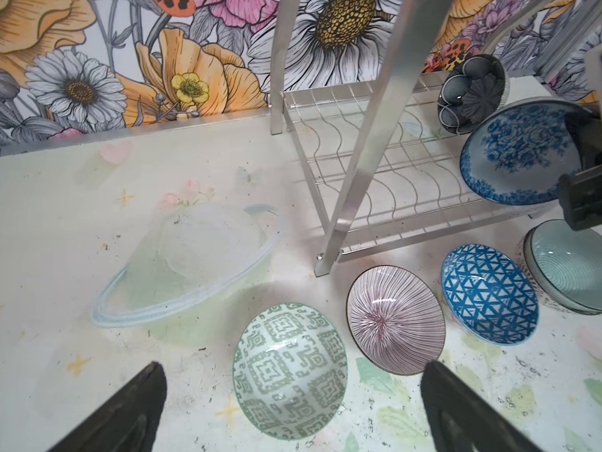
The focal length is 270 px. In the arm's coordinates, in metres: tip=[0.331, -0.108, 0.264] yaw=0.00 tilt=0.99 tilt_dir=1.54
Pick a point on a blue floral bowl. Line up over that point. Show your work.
Blue floral bowl: pixel (519, 153)
Going straight down, the gripper lands at: (282, 390)
Gap right in the image ~ 0.271 m
Gap up in the image ~ 0.219 m
Image right, in the arm's axes = (cos(yaw), sin(yaw)) = (cos(0.00), sin(0.00)) = (1.000, 0.000)
Image up, in the arm's axes = (-sin(yaw), cos(yaw)) = (0.000, 1.000)
Move = gap right * image right + gap up * image up = 0.271 * (1.000, 0.000) + 0.219 * (0.000, 1.000) = (0.271, 0.219) m
Goal = tip + move = (0.331, -0.108) + (0.271, 0.219) = (0.602, 0.111) m
Length of the move = sqrt(0.271**2 + 0.219**2) = 0.348 m
Lined up before the move (within 0.02 m)? 0.348 >= 0.02, so no
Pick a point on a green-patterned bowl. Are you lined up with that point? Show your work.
Green-patterned bowl: pixel (290, 357)
Going straight down, the gripper lands at: (282, 390)
Gap right in the image ~ 0.009 m
Gap up in the image ~ 0.032 m
Image right, in the arm's axes = (cos(yaw), sin(yaw)) = (cos(0.00), sin(0.00)) = (1.000, 0.000)
Image up, in the arm's axes = (-sin(yaw), cos(yaw)) = (0.000, 1.000)
Move = gap right * image right + gap up * image up = 0.009 * (1.000, 0.000) + 0.032 * (0.000, 1.000) = (0.009, 0.032) m
Goal = tip + move = (0.331, -0.108) + (0.009, 0.032) = (0.340, -0.076) m
Length of the move = sqrt(0.009**2 + 0.032**2) = 0.033 m
Lined up (within 0.02 m)? 0.033 >= 0.02, so no
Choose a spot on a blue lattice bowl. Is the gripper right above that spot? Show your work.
Blue lattice bowl: pixel (490, 293)
Going straight down, the gripper lands at: (282, 390)
Gap right in the image ~ 0.281 m
Gap up in the image ~ 0.103 m
Image right, in the arm's axes = (cos(yaw), sin(yaw)) = (cos(0.00), sin(0.00)) = (1.000, 0.000)
Image up, in the arm's axes = (-sin(yaw), cos(yaw)) = (0.000, 1.000)
Move = gap right * image right + gap up * image up = 0.281 * (1.000, 0.000) + 0.103 * (0.000, 1.000) = (0.281, 0.103) m
Goal = tip + move = (0.331, -0.108) + (0.281, 0.103) = (0.612, -0.005) m
Length of the move = sqrt(0.281**2 + 0.103**2) = 0.299 m
Lined up (within 0.02 m)? 0.299 >= 0.02, so no
